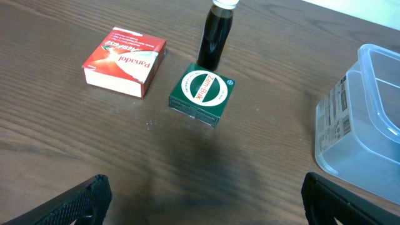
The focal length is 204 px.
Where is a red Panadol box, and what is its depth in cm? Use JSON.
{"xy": [125, 59], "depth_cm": 23.9}
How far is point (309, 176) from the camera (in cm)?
9.0
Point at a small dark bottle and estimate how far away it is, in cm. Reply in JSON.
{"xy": [217, 37], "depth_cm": 25.0}
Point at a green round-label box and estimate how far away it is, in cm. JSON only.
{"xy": [203, 94], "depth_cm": 23.7}
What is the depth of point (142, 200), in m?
0.183
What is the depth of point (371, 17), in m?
0.517
